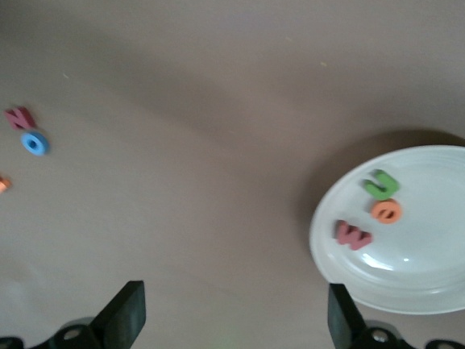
the beige plate at (450, 256) forward offset from the jaw tips along the gripper's axis (cm): 14.1
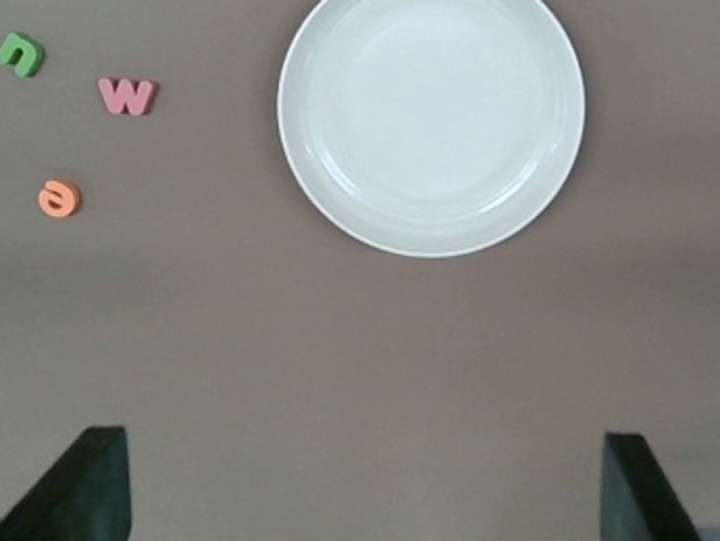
the beige plate at (431, 107) forward offset from the jaw tips along the gripper's axis (cm): 38.7
